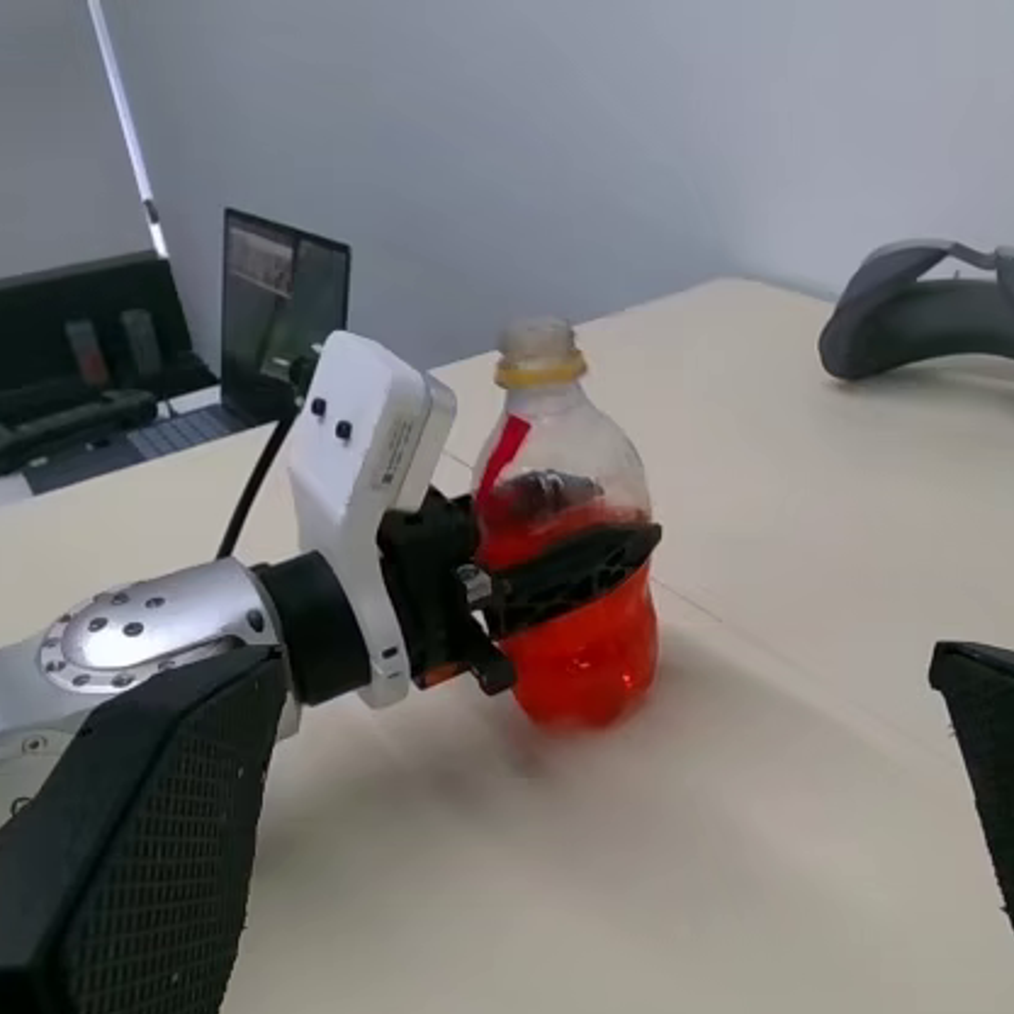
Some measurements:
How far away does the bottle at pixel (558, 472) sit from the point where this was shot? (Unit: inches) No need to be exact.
12 inches.

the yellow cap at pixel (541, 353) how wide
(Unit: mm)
I'd say 25 millimetres.

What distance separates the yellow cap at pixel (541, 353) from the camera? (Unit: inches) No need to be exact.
Its depth is about 12 inches.

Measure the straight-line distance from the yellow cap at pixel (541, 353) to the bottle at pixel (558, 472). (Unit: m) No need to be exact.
I'd say 0.04 metres.

